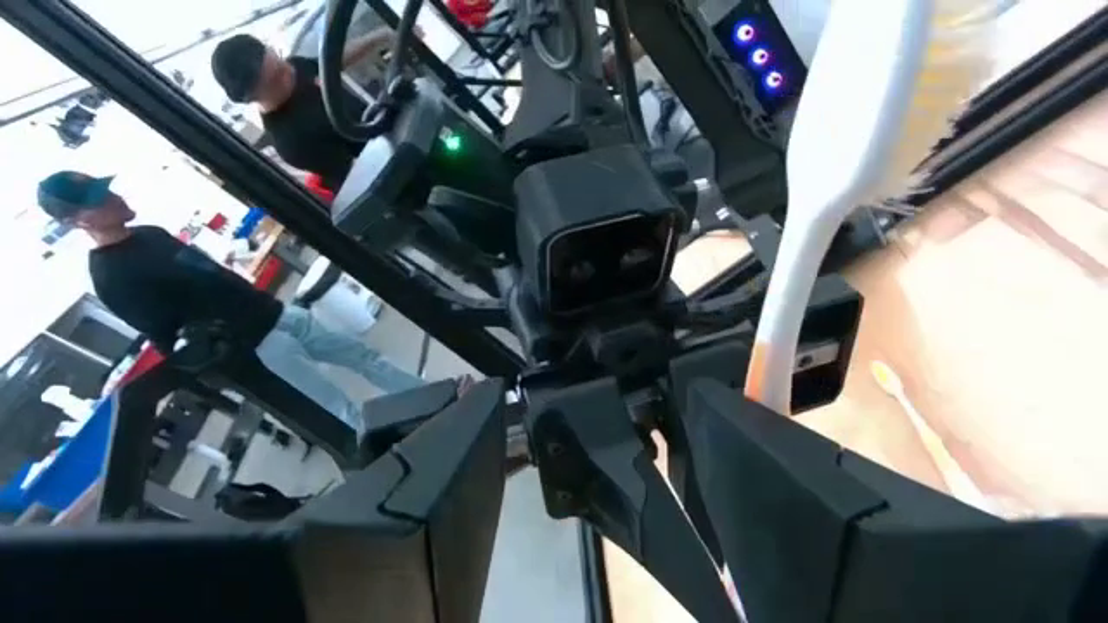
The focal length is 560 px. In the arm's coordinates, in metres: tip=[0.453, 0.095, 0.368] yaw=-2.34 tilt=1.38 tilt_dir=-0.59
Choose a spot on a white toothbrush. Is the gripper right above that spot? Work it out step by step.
White toothbrush: at (814, 191)
Going straight down, the gripper lands: below the picture
Error right in the picture ≈ 0.050 m
Error up in the picture ≈ -0.009 m, after correcting for the viewing angle (in raw pixels, the point is above the landing spot)
Picture right, in the arm's axes = (cos(yaw), sin(yaw)) = (cos(-2.34), sin(-2.34)) = (-0.696, -0.718)
Picture up, in the arm's axes = (-sin(yaw), cos(yaw)) = (0.718, -0.696)
Move = error right × picture right + error up × picture up = 0.050 × (-0.696, -0.718) + (-0.009) × (0.718, -0.696) = (-0.041, -0.030) m
Target = tip + move = (0.453, 0.095) + (-0.041, -0.030) = (0.412, 0.065) m
Distance to move = √((-0.041)² + (-0.030)²) = 0.051 m
Lined up (within 0.02 m)? 0.051 ≥ 0.02, so no
